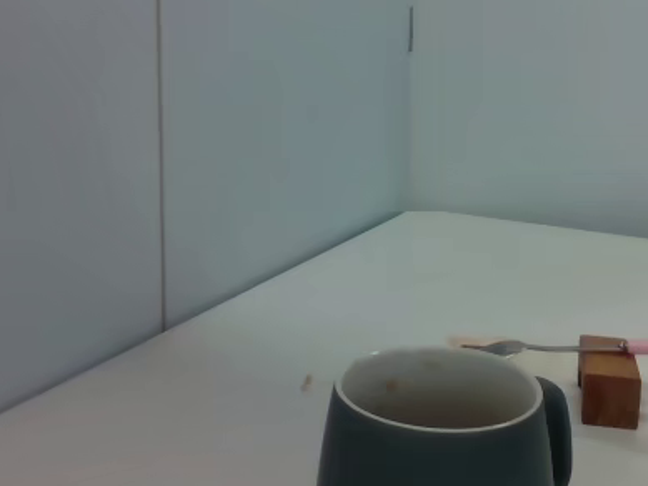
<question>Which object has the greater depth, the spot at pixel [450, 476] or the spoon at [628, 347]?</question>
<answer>the spoon at [628, 347]</answer>
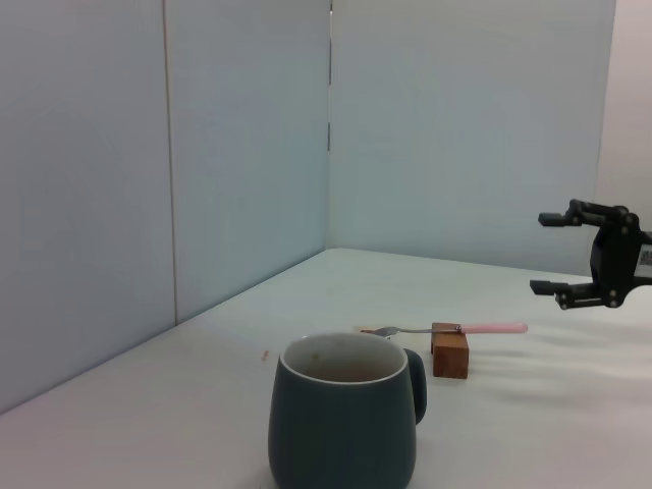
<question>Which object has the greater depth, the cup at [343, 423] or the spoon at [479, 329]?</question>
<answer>the spoon</answer>
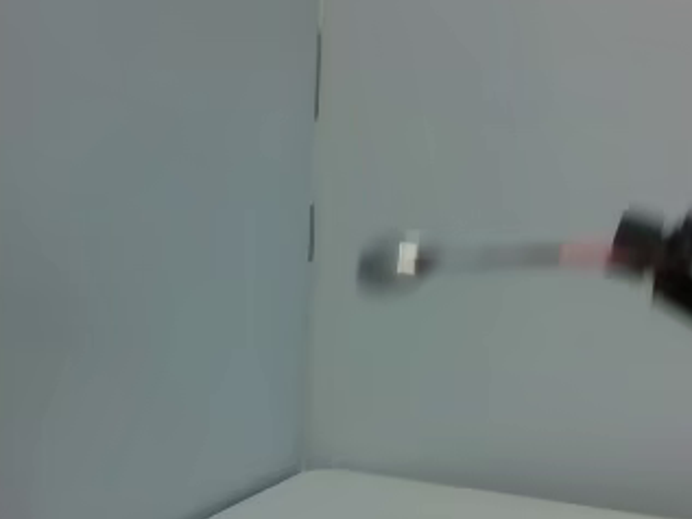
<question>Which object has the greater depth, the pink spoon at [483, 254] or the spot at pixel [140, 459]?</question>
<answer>the pink spoon at [483, 254]</answer>
